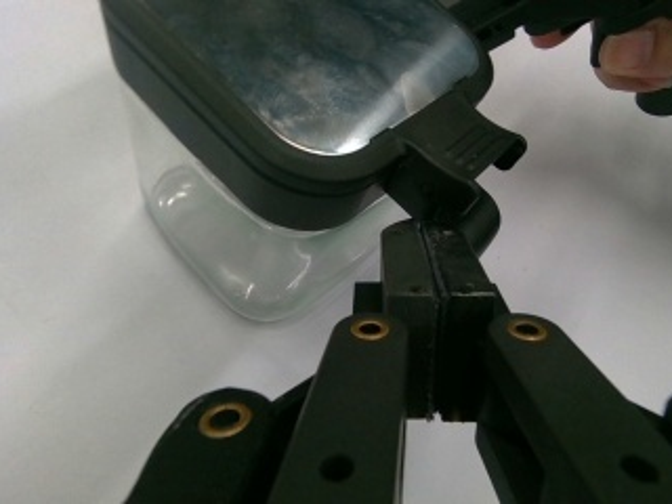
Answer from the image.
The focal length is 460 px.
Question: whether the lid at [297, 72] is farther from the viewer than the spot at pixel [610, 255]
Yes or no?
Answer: No.

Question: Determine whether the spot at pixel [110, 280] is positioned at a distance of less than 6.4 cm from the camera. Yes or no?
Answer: No.

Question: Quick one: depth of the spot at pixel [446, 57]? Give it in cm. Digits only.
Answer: 11.9

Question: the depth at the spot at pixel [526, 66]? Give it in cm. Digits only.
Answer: 27.0

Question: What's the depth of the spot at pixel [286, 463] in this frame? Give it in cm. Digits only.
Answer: 5.0

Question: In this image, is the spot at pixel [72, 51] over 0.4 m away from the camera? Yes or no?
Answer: No.

